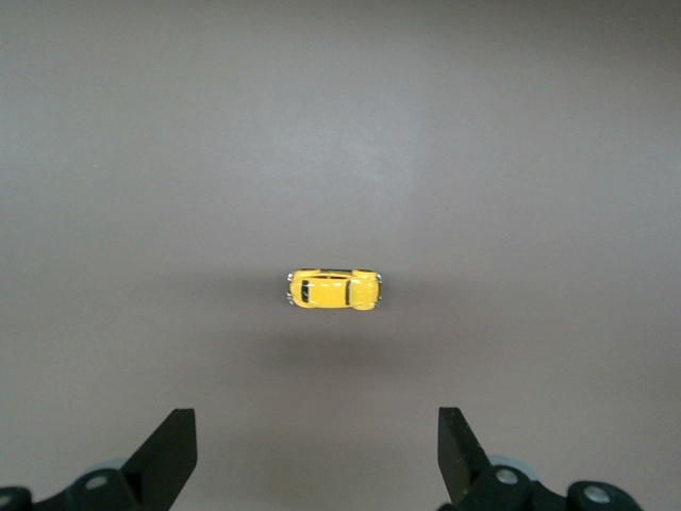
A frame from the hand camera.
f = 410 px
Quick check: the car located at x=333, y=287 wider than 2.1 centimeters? Yes
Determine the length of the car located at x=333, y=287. 10.2 centimeters
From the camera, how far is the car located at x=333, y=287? 45.3 centimeters
